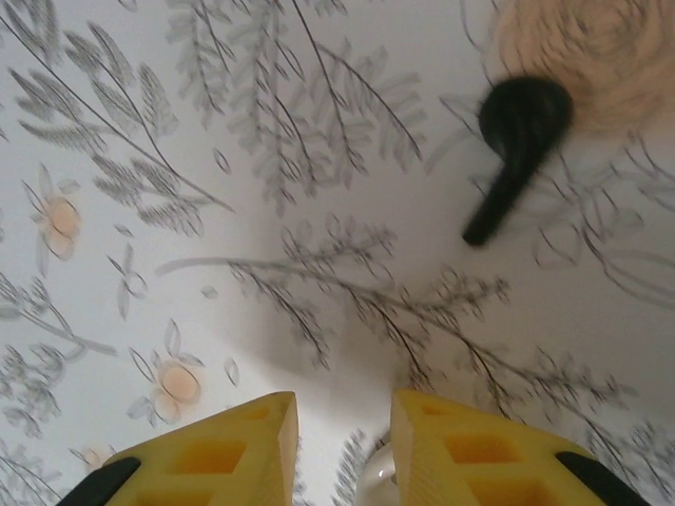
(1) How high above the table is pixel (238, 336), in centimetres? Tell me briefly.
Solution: Its height is 0.0 centimeters.
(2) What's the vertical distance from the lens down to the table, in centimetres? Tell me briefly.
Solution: The camera is at 9.1 centimeters.
